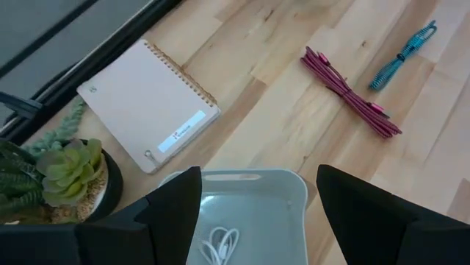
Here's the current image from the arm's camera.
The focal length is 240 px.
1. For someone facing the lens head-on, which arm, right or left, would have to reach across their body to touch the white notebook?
Left.
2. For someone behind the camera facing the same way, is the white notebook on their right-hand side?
No.
